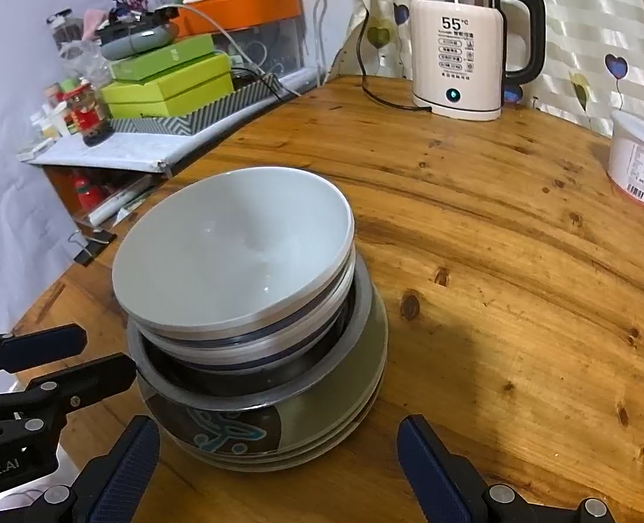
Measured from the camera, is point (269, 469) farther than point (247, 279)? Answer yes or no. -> No
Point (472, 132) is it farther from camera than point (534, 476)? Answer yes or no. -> Yes
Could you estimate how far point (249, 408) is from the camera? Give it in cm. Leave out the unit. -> 13.5
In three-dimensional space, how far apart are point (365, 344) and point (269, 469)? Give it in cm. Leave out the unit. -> 8.1
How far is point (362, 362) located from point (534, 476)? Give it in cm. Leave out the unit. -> 12.2
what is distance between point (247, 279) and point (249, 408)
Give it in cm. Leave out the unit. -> 8.0
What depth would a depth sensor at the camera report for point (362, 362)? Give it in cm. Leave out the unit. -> 17.7
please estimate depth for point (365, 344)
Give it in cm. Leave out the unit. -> 18.3
